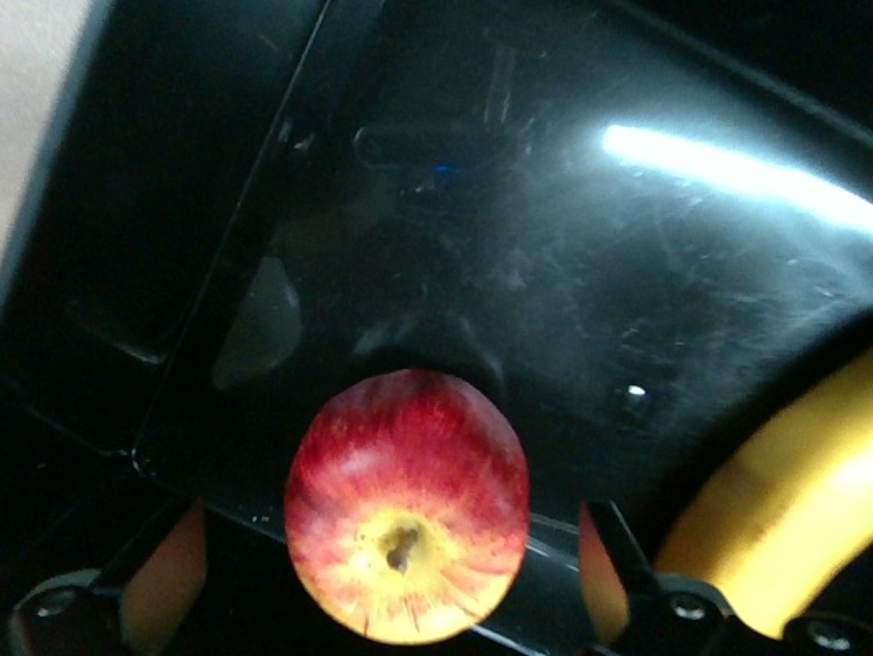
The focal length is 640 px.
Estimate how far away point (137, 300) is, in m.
0.17
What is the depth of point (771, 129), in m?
0.20
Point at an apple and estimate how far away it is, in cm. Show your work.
Location: (406, 495)
Edges: (284, 506), (527, 506)
Span in pixels = 527 - 284 = 243 px
Real span ≈ 6.4 cm
Depth = focal length * real span / span in pixels = 640 * 6.4 / 243 = 16.9 cm
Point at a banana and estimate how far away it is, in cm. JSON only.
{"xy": [830, 473], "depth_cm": 18.4}
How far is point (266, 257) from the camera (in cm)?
21.3
